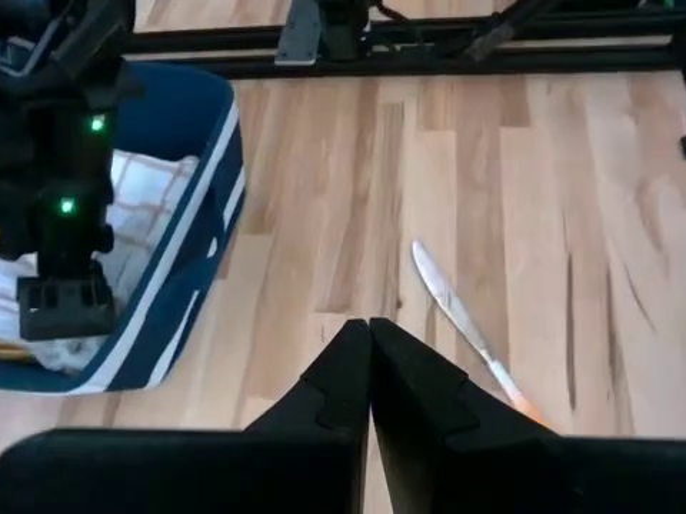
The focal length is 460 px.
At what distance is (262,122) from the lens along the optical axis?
55.9 cm

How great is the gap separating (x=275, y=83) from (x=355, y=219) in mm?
231

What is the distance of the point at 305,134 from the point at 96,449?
20.98 inches

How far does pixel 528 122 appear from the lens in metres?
0.52

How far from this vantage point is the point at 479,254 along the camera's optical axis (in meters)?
0.45

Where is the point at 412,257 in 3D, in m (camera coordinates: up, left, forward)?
(-0.001, -0.066, 0.456)

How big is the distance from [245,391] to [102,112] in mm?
259

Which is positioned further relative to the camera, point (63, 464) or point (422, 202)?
point (422, 202)

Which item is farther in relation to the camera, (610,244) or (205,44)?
(205,44)

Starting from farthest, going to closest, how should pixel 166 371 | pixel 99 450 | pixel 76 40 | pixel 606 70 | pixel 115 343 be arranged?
pixel 606 70, pixel 166 371, pixel 115 343, pixel 76 40, pixel 99 450

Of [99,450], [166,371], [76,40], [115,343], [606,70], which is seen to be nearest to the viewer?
[99,450]

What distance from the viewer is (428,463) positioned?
0.210 feet

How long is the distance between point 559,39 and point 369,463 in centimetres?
50.5

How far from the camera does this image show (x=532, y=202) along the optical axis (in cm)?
47.2

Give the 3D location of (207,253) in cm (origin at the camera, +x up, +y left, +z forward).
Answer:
(0.3, 12.6, 42.3)

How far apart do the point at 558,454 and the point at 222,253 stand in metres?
0.45

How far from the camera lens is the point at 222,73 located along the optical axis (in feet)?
1.94

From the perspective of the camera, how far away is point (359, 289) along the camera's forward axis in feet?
1.46

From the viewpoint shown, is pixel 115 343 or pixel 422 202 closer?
pixel 115 343

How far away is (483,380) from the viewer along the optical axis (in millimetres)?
397

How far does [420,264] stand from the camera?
448 mm

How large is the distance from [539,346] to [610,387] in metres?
0.06

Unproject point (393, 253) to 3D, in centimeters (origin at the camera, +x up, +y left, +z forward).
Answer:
(0.3, -4.9, 46.0)
